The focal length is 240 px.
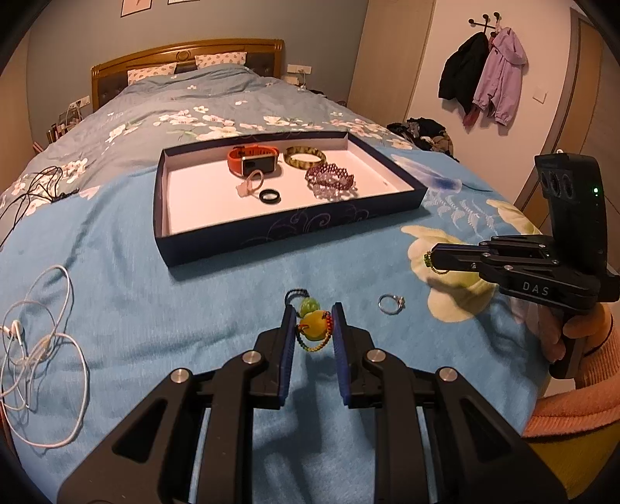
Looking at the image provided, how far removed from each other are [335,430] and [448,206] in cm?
32.9

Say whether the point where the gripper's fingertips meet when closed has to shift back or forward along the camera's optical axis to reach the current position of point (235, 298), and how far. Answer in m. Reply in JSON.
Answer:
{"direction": "forward", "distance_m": 0.030}

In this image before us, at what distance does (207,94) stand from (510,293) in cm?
155.0

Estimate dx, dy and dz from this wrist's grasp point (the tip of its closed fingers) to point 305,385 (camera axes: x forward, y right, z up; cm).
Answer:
(-0.5, -0.4, -4.5)

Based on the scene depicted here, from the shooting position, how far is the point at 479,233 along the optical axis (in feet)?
0.902

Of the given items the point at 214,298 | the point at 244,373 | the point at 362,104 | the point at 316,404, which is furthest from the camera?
the point at 362,104

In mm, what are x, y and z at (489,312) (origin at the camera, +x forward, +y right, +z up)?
(182, 175, -61)

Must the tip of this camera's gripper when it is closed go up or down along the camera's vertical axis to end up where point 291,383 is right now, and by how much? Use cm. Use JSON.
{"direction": "down", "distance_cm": 4.4}

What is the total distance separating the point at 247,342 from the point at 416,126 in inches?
71.72

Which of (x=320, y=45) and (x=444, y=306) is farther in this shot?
(x=320, y=45)

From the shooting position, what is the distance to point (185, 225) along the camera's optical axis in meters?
0.203

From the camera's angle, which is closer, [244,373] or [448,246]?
[244,373]

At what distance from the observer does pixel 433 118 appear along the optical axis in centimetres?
151.4

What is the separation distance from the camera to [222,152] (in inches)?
11.63

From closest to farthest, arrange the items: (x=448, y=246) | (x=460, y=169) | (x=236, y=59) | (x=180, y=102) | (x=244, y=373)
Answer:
(x=244, y=373) → (x=448, y=246) → (x=460, y=169) → (x=180, y=102) → (x=236, y=59)

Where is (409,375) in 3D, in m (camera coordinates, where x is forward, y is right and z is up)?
(0.068, 0.033, -0.042)

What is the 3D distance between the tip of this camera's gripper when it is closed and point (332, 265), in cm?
7.2

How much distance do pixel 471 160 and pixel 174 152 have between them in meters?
1.785

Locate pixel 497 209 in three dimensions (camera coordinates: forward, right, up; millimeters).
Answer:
(355, 360, 80)

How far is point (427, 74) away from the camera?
1.374 meters

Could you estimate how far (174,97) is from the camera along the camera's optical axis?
2.866 feet

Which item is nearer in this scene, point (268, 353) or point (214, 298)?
point (268, 353)

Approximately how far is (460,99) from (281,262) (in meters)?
1.683

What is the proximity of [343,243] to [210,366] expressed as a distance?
6.01 inches

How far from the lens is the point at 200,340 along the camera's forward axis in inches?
5.22

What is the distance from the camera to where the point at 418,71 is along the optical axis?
56.68 inches

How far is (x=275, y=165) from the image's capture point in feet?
0.959
